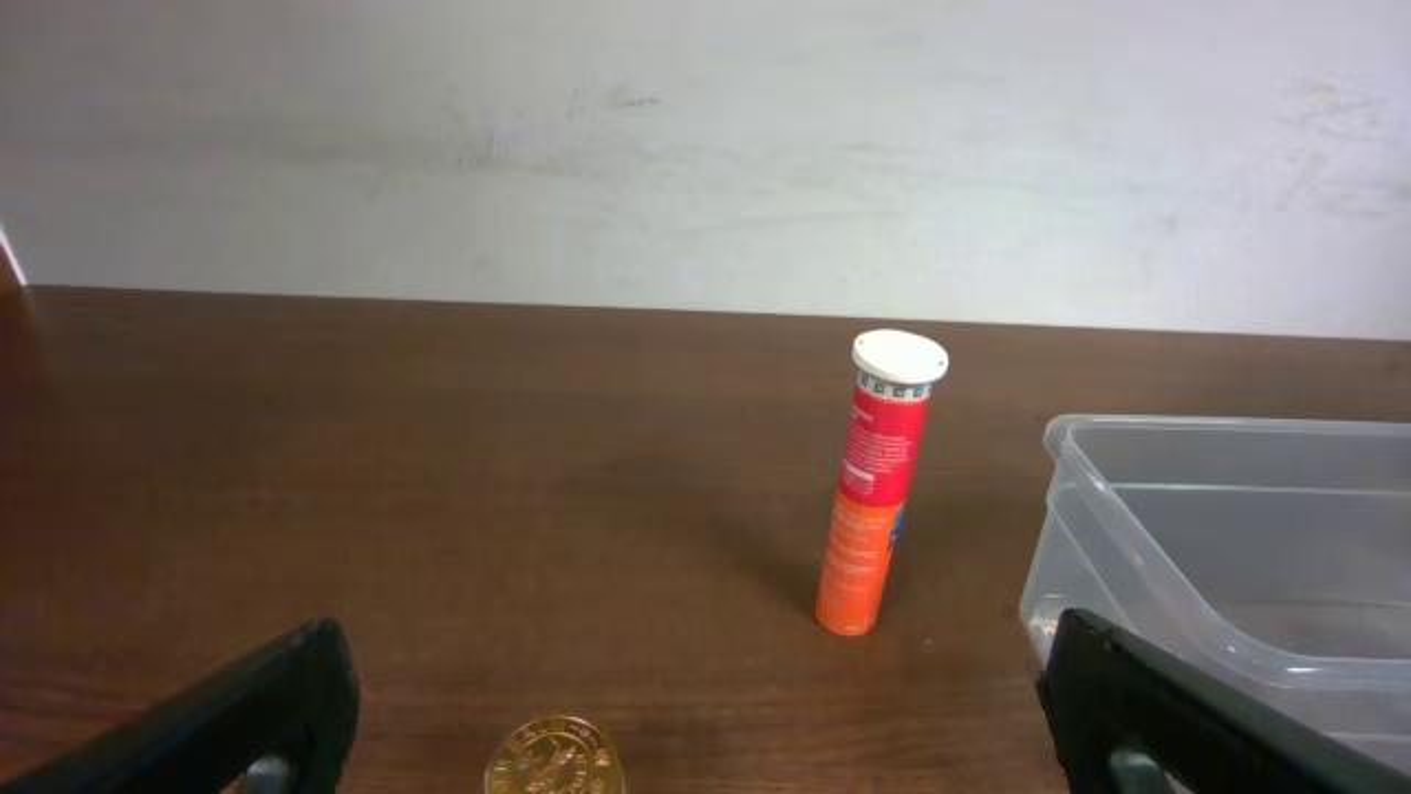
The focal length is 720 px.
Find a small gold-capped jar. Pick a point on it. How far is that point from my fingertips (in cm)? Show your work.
Where the fingertips would meet: pixel (700, 651), depth ~ 9.5 cm
Small gold-capped jar: pixel (556, 759), depth ~ 26.0 cm
Ahead = object depth - fingertip depth = 26.0 - 9.5 = 16.5 cm
Right of the fingertips ~ -5.4 cm
Down from the fingertips ~ 9.8 cm
Total distance = sqrt(ahead**2 + right**2 + down**2) = sqrt(16.5**2 + (-5.4)**2 + 9.8**2) = 19.9 cm
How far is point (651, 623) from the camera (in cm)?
32.2
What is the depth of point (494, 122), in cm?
55.3
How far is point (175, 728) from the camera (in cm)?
6.5
